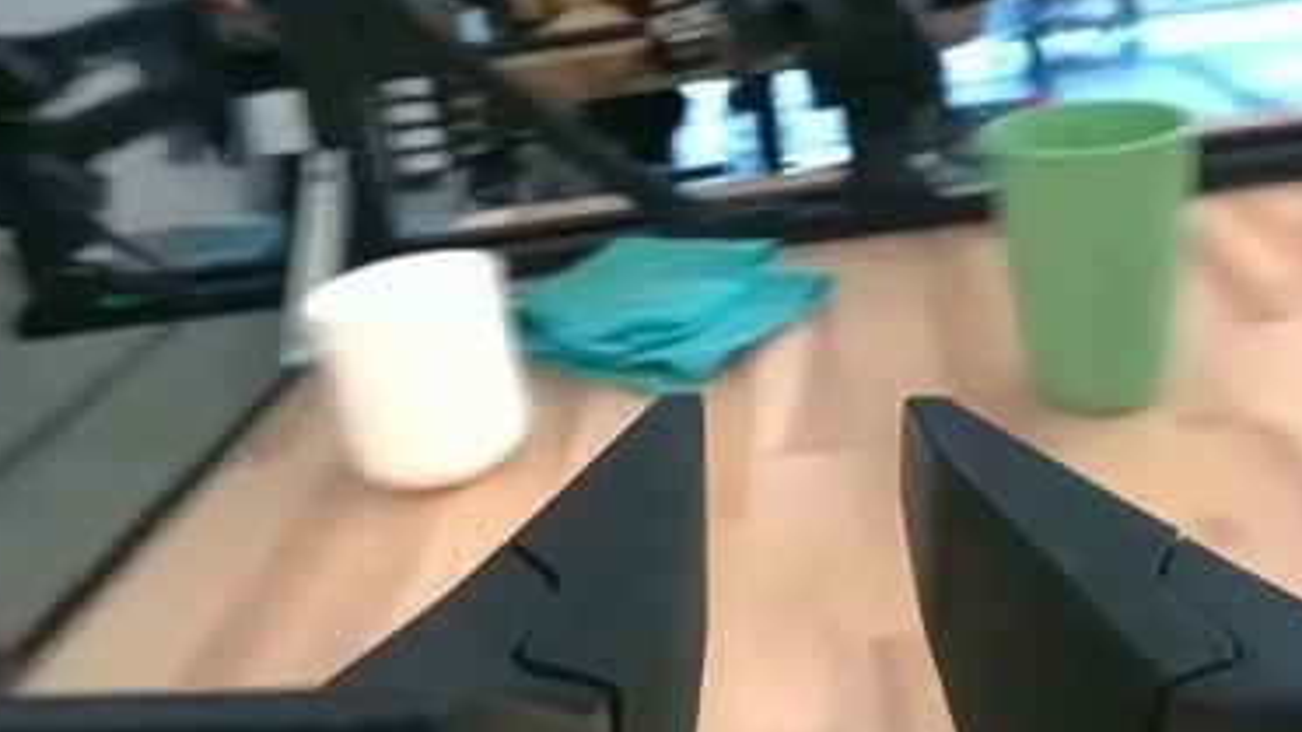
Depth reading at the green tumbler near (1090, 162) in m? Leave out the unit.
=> 0.452
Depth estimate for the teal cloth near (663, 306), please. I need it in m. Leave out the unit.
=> 0.667
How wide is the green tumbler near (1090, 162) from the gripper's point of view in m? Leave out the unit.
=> 0.068
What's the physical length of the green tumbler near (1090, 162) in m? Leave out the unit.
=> 0.138
